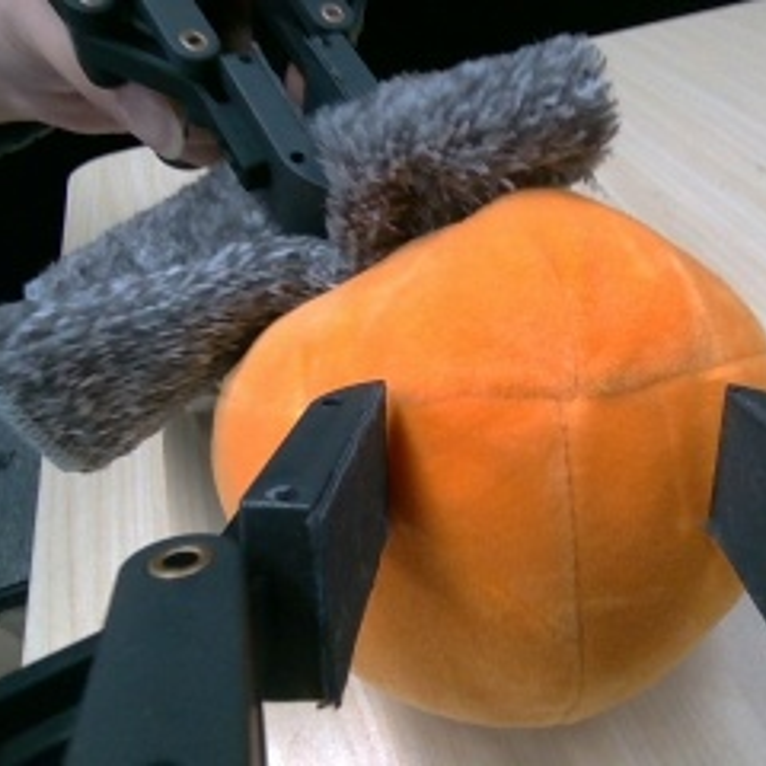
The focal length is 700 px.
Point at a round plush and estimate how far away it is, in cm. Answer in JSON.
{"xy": [553, 336], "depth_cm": 9.7}
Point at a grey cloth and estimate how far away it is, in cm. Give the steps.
Location: (129, 327)
Opposite edges: (3, 410), (597, 54)
Size in pixels = √((597 - 3)² + (410 - 54)²) = 693 px
True size ≈ 14.0 cm
Distance = focal length × true size / size in pixels = 700 × 14.0 / 693 = 14.1 cm
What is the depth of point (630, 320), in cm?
10.0
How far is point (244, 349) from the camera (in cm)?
14.9
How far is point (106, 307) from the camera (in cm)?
14.2
